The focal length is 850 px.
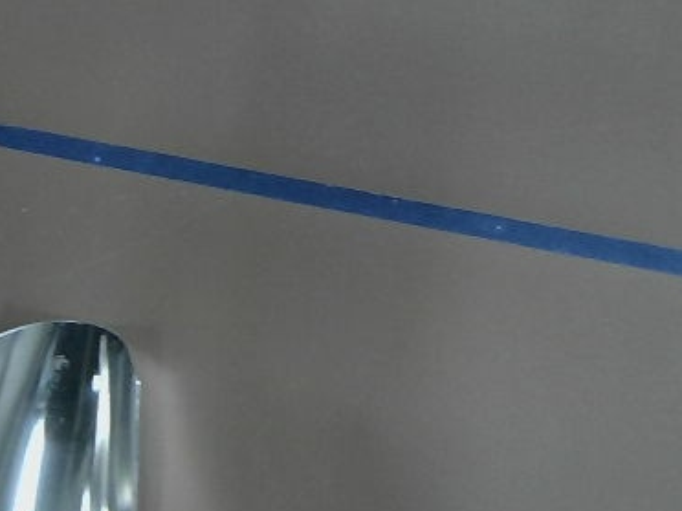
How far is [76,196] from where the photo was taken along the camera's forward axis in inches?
14.19

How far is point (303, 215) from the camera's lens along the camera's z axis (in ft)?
1.151

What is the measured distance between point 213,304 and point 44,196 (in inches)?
3.40

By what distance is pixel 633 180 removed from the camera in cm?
33.7

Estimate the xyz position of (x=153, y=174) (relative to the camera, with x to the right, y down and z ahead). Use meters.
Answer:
(-0.079, -0.034, 0.357)

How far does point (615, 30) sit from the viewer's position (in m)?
0.335

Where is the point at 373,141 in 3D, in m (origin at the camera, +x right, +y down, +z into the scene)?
(0.013, -0.047, 0.347)

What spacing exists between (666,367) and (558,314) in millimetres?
46

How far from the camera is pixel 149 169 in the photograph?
1.170 feet

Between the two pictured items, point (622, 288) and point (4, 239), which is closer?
point (622, 288)

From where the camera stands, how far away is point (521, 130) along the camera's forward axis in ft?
1.117

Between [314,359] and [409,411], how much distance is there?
4.4 cm

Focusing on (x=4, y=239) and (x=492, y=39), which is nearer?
(x=492, y=39)

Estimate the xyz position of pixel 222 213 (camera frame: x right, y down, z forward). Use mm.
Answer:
(-49, -18, 354)

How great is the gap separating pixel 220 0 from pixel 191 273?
11.6cm

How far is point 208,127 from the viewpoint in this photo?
1.159ft

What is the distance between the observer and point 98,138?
1.176 feet

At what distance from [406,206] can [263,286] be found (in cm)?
6.8

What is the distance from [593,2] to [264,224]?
0.162 m

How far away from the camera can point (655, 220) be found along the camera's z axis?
33.7cm

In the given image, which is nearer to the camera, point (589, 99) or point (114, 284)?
point (589, 99)
